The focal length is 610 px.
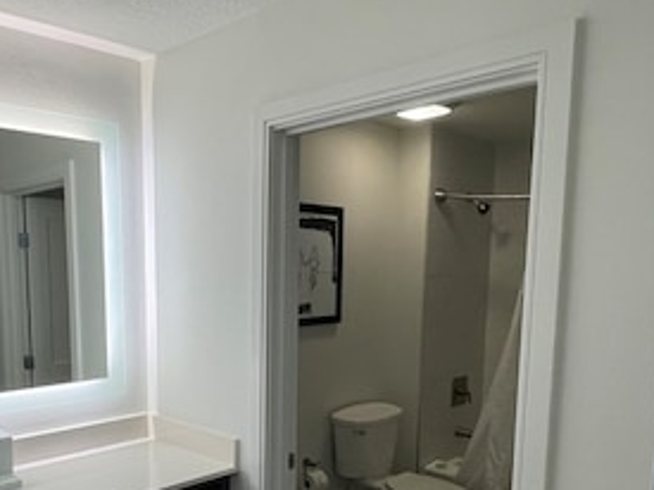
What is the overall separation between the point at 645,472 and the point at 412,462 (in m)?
2.48

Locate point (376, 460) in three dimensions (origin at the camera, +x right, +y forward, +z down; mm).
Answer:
(252, 3216, 1176)

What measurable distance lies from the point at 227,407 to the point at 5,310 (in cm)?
89

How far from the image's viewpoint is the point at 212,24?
85.2 inches

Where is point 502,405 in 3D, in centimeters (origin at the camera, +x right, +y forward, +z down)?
(91, 336, 89)

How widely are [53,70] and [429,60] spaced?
135 cm

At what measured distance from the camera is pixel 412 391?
3.66 meters

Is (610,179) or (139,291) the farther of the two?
(139,291)

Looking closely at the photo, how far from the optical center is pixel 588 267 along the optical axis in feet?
4.68

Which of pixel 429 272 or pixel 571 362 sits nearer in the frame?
pixel 571 362

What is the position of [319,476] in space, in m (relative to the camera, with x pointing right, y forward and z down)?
(-0.05, 3.02, 1.21)

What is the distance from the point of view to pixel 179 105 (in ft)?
7.60

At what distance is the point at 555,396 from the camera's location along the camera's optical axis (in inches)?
56.7

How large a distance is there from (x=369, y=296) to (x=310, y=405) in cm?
72

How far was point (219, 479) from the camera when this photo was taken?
2.02 meters

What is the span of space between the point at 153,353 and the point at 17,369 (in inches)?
21.4

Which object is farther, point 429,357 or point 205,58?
point 429,357

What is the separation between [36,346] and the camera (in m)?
2.11

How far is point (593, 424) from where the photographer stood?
4.57 ft

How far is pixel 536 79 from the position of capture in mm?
1540

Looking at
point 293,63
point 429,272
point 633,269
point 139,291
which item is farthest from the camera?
point 429,272

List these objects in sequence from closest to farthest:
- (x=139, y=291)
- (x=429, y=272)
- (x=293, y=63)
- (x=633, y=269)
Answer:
(x=633, y=269)
(x=293, y=63)
(x=139, y=291)
(x=429, y=272)

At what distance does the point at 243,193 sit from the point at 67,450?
3.80 ft
